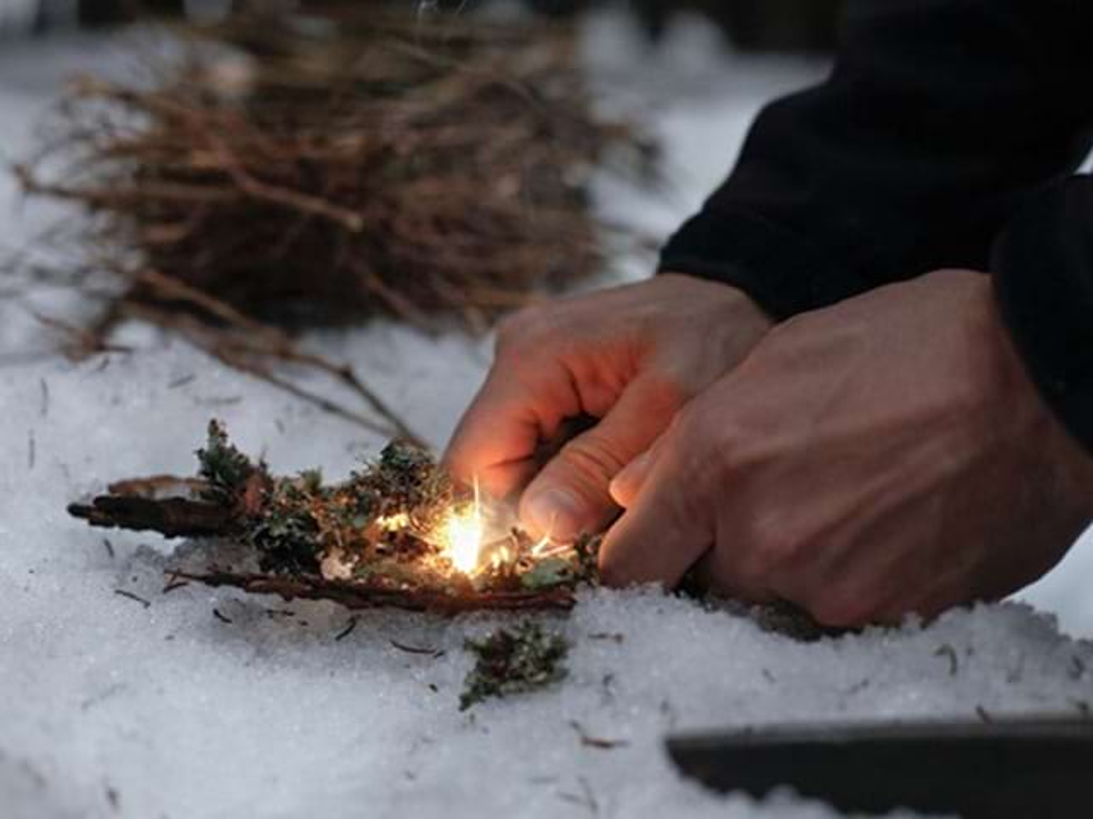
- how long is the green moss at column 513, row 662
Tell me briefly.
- I'd guess 3.0 centimetres.
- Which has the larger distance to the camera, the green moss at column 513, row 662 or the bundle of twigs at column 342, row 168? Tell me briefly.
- The bundle of twigs is further.
